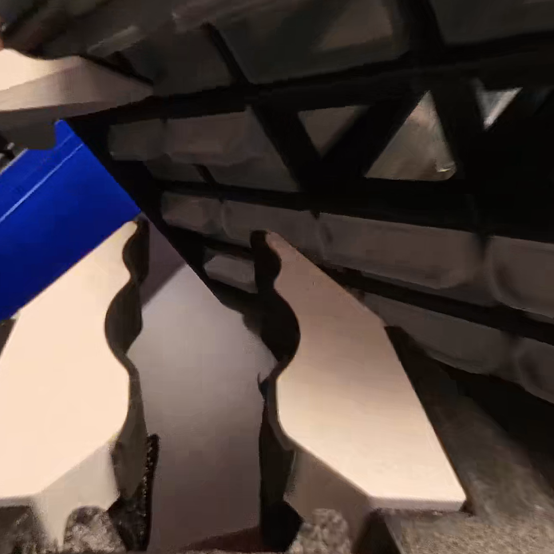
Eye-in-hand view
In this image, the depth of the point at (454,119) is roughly 111 millimetres.
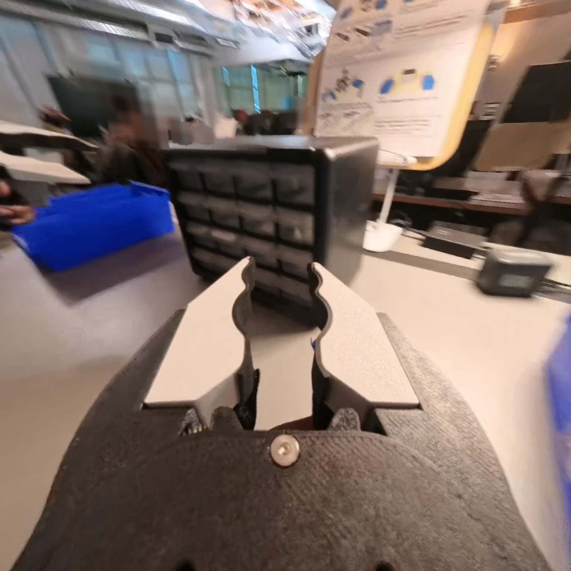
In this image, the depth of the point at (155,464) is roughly 48 millimetres.
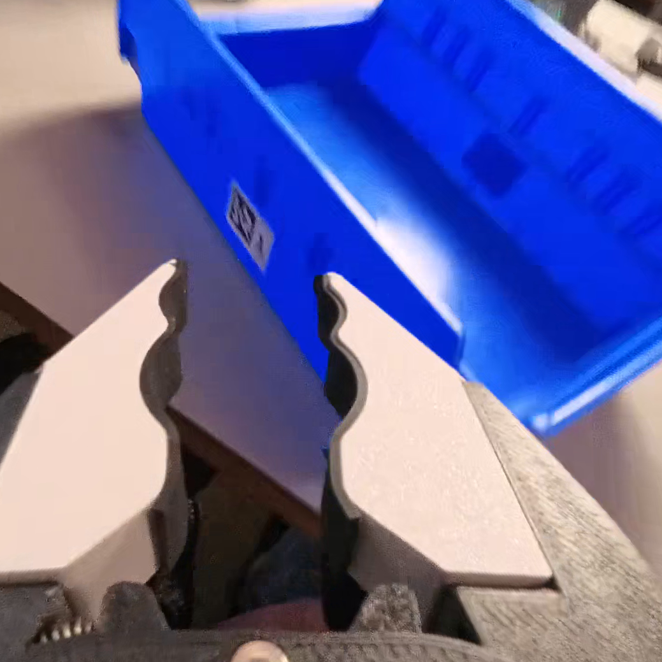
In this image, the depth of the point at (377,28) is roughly 381 millimetres.
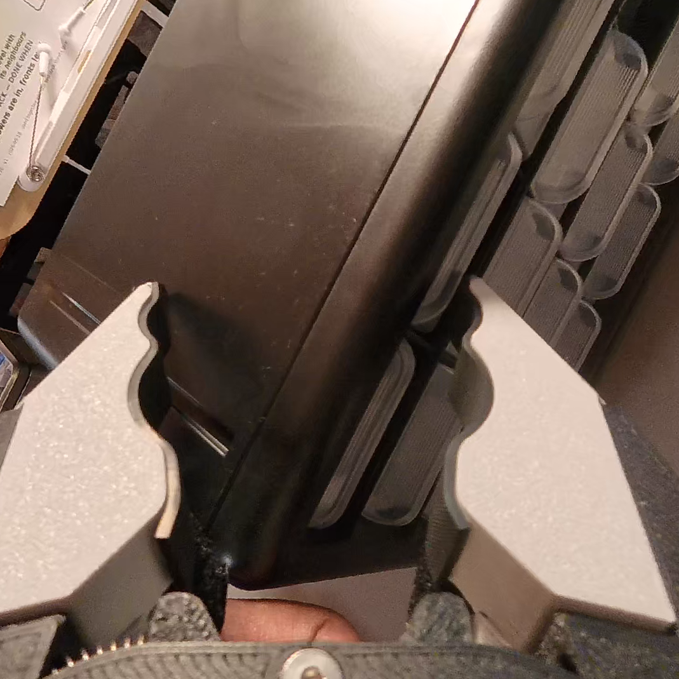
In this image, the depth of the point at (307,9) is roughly 152 millimetres.
